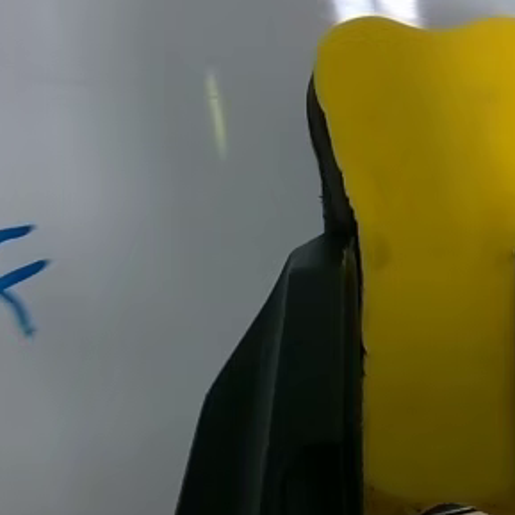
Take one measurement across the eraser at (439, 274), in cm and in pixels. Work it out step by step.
True span ≈ 6.1 cm
Endpoints: (439, 29), (439, 505)
Apparent span = 505 − 29 = 476 px
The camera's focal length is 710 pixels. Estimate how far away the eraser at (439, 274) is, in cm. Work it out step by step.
Depth = focal length × true span / apparent span = 710 × 6.1 / 476 = 9.1 cm
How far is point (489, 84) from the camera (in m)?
0.094
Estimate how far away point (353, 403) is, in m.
0.066
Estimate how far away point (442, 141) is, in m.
0.093
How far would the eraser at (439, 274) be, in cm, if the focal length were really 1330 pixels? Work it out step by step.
Depth = focal length × true span / apparent span = 1330 × 6.1 / 476 = 17.0 cm
